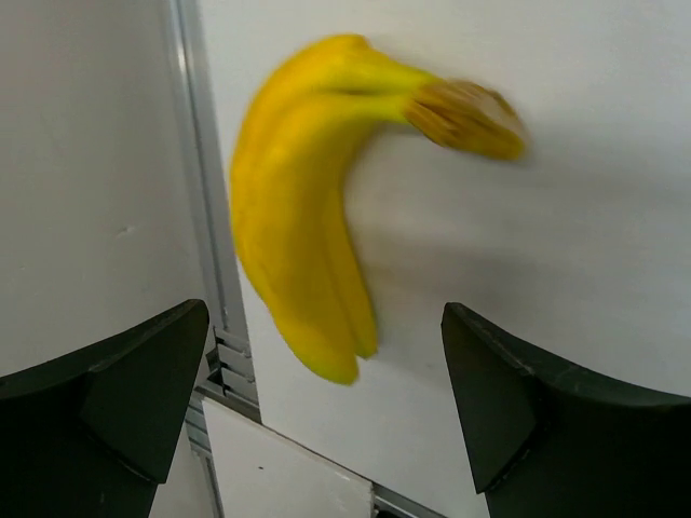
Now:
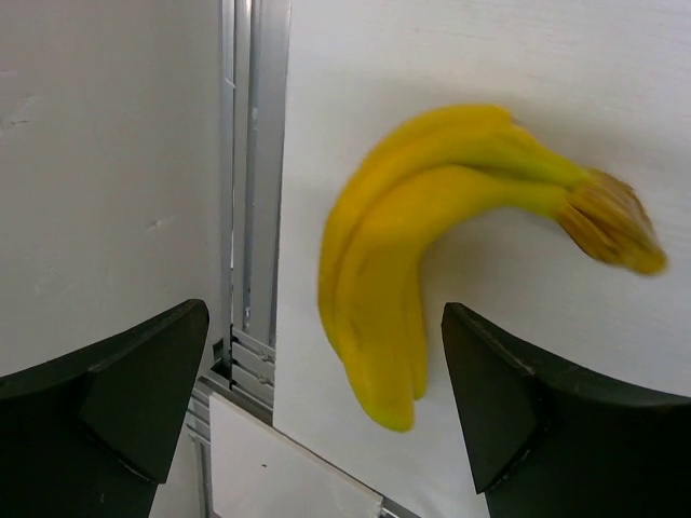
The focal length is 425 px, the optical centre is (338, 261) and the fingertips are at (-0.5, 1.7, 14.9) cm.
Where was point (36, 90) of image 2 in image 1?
out of view
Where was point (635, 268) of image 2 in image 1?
[485, 151]
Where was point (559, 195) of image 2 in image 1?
[407, 97]
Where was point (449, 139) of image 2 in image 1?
[309, 72]
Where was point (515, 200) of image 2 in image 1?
[373, 113]
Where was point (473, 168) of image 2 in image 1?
[335, 94]
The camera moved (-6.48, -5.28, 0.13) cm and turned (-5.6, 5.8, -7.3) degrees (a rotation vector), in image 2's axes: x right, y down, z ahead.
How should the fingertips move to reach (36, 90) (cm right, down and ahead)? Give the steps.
Same point in image 1: out of view, so can't triangulate
Estimated depth ≈ 22.6 cm
Right of the camera ≈ -16.3 cm
Down from the camera ≈ -9.3 cm
Offset = (right, down, depth) − fingertips = (-16.3, -9.3, 22.6) − (-0.5, 1.7, 14.9) = (-15.8, -11.0, 7.7) cm
Between the fingers? no
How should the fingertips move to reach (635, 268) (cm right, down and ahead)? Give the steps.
Same point in image 1: (485, 151)
Lens distortion: small
With the camera's turn undone = (485, 151) rotated by (5.6, -5.8, 7.3) degrees = (457, 127)
Disparity in x = 457 − 635 = -178 px
Pixels from centre = 457 − 338 = 119 px
Depth = (focal length × move right − pixels from centre × move ahead) ÷ disparity = (425 × (-6.48) − 119 × 0.13) ÷ (-178) = (-2754 − 15.47) ÷ (-178) = -2769.47 ÷ (-178) = 15.6 cm
Right of the camera = (x − centre x) × depth ÷ focal length = (635 − 338) × 15.6 ÷ 425 = 10.9 cm
Down from the camera = (y − centre y) × depth ÷ focal length = (268 − 261) × 15.6 ÷ 425 = 0.3 cm
Offset = (right, down, depth) − fingertips = (10.9, 0.3, 15.6) − (-0.5, 1.7, 14.9) = (11.4, -1.4, 0.7) cm
Between the fingers? no
